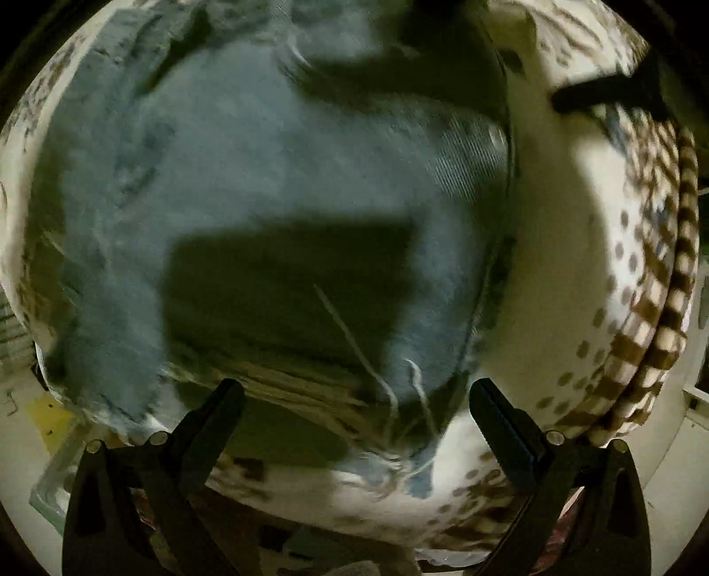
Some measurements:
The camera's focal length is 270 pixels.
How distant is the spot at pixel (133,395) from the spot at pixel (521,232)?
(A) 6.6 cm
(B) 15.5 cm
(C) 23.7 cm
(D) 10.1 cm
C

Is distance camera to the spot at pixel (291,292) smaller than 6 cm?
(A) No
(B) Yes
A

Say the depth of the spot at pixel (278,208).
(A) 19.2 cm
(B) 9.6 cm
B

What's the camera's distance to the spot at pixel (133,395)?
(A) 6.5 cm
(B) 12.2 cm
B

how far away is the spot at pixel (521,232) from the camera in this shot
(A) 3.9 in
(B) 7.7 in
A

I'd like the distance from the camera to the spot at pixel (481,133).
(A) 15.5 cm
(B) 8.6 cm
B

